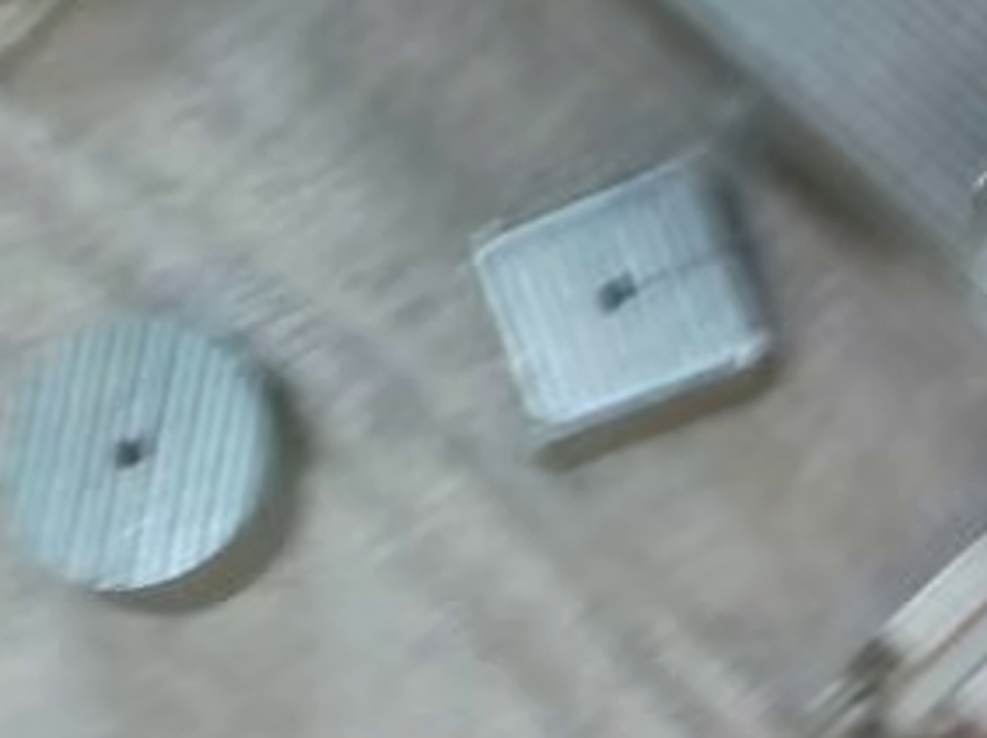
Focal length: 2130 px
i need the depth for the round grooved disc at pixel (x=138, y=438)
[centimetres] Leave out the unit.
37

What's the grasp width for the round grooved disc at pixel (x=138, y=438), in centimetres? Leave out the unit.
5

